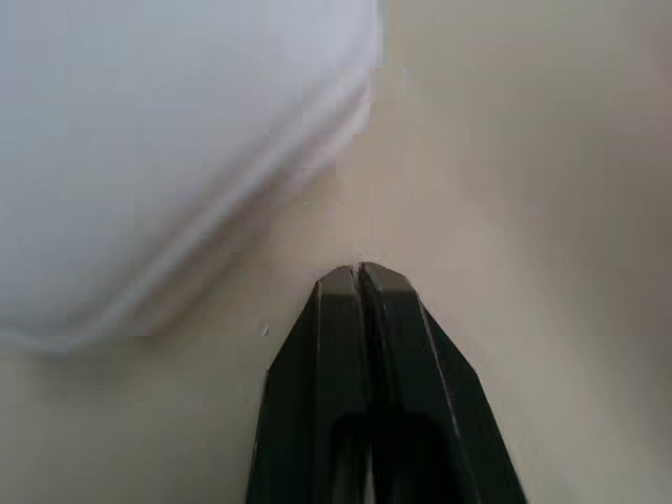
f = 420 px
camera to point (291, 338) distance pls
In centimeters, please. 7.1 centimeters
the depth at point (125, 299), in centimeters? 7.5 centimeters
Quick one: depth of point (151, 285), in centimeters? 7.7 centimeters
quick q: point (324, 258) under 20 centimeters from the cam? yes
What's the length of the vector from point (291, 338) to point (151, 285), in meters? 0.029 meters
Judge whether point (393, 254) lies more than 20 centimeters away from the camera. no
